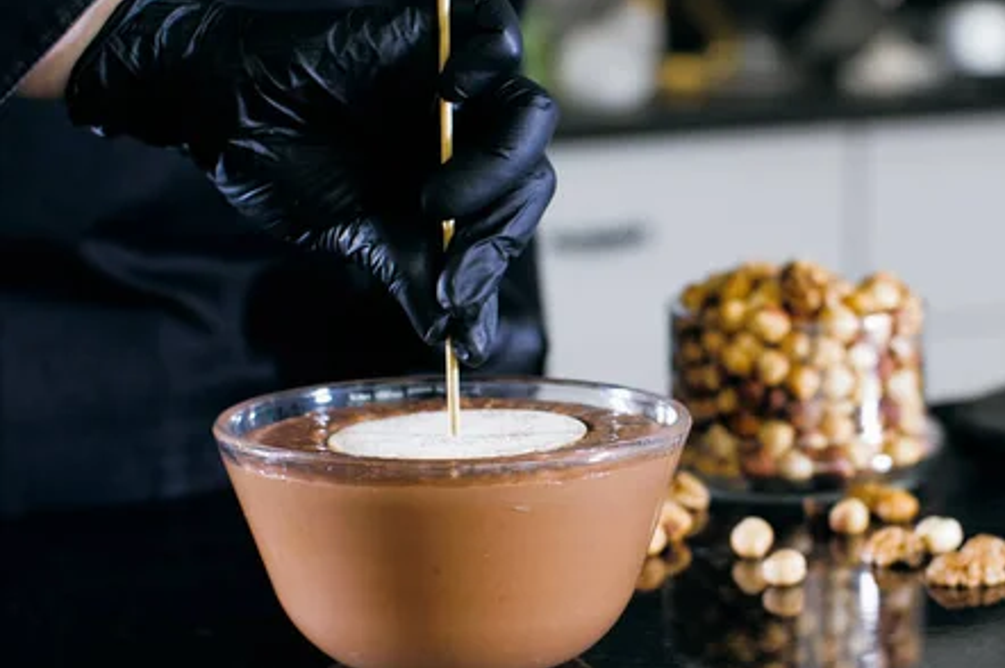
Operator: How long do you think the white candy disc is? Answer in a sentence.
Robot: The physical length of the white candy disc comes to roughly 3.5 inches.
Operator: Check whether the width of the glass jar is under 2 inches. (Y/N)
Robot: N
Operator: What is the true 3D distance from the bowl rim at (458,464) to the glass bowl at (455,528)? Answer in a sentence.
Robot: Between the bowl rim at (458,464) and the glass bowl at (455,528), the distance is 0.9 inches.
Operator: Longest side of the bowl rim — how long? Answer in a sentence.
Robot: The object referred to as the bowl rim is roughly 6.3 inches long.
